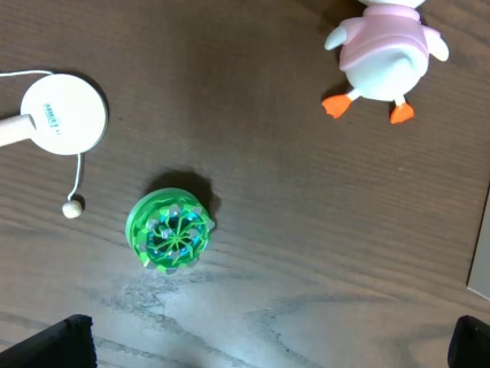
### Robot, is the green toy @ x=170, y=224 under 30 cm from your finger tips?
Yes

### How close are the fingertips to the pink-and-white toy @ x=387, y=41, distance-wise?
Estimated at 19 cm.

